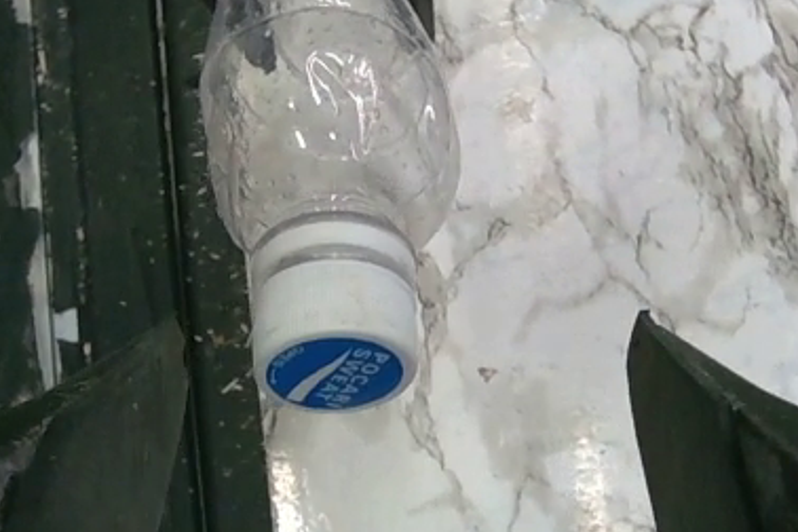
So in this frame, is the gripper off to the right or the left of the cap at column 334, row 279?
Right
Along the horizontal axis, is the end effector left of the bottle at column 324, row 100?
No
For the bottle at column 324, row 100 to reach the cap at column 334, row 279, which vertical direction in the image does it need to move?
Down
